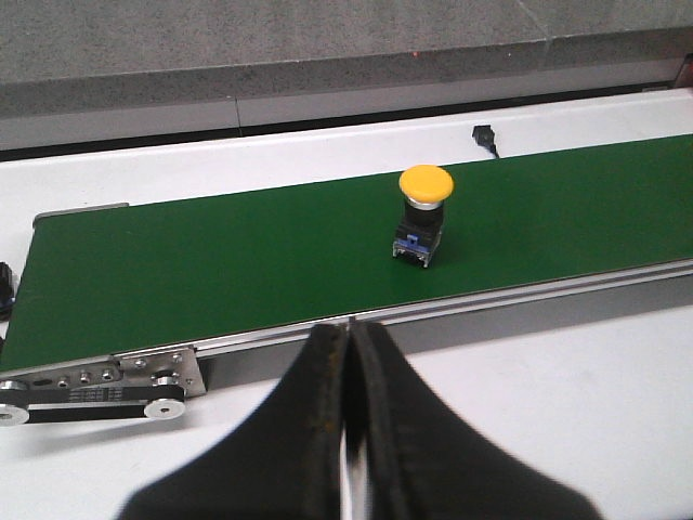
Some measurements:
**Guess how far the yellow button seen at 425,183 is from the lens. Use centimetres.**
37

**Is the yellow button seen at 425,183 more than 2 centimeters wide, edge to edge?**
yes

